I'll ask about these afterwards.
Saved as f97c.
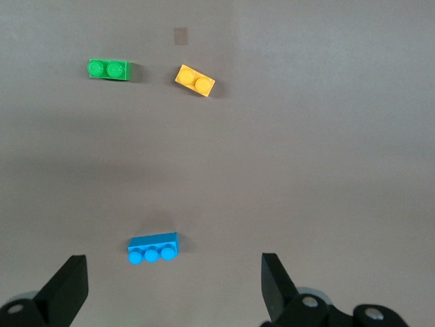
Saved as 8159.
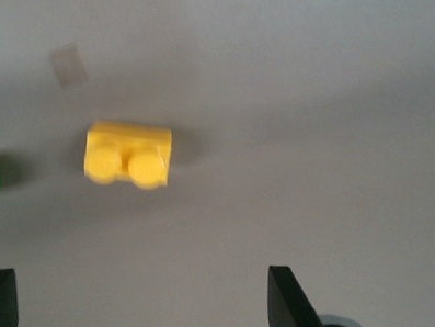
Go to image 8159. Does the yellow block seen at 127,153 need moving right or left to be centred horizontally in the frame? Right.
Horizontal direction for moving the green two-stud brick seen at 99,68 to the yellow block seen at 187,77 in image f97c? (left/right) Right.
